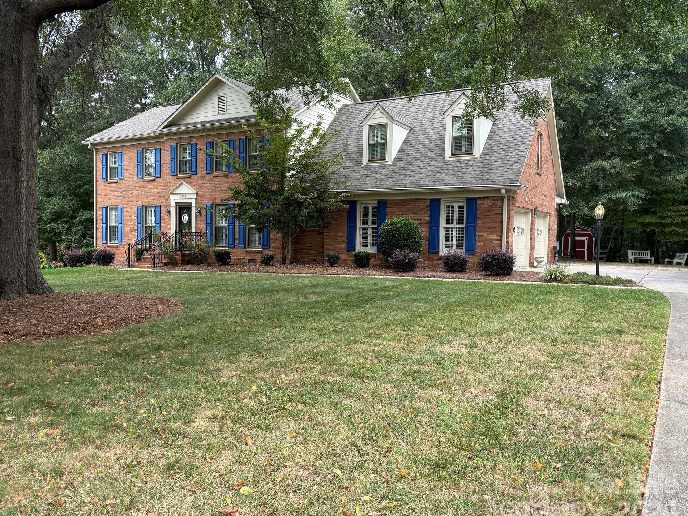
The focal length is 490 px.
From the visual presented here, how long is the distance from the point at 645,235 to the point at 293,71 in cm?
3163

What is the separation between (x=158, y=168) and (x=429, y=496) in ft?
69.6

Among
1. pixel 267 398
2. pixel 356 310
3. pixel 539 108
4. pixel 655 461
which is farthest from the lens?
pixel 539 108

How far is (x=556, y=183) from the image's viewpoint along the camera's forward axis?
21706 millimetres

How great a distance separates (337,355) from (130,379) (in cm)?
206

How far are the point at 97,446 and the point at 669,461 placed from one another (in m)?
3.49

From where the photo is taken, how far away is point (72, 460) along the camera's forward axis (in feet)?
9.48

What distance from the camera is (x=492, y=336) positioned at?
20.5 feet

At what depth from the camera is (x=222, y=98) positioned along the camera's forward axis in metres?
19.6

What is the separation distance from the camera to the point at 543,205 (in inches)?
751

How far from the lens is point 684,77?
2538 centimetres

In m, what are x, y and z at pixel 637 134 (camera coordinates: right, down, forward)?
(14.40, -6.05, 24.61)

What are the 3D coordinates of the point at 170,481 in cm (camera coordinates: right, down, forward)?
(-95, 122, 266)

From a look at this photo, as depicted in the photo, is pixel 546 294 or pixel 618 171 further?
pixel 618 171

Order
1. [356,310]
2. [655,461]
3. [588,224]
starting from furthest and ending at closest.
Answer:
[588,224]
[356,310]
[655,461]

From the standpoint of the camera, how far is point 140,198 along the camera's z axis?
21750 millimetres

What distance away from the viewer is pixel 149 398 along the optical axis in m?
3.96

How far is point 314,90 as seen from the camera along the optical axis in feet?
35.0

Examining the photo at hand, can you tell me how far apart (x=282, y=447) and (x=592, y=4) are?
7398 mm

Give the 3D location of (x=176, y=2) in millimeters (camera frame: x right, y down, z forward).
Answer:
(-3624, -5545, 10706)

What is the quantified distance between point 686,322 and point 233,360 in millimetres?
6602

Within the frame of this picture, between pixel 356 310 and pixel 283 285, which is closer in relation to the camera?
pixel 356 310
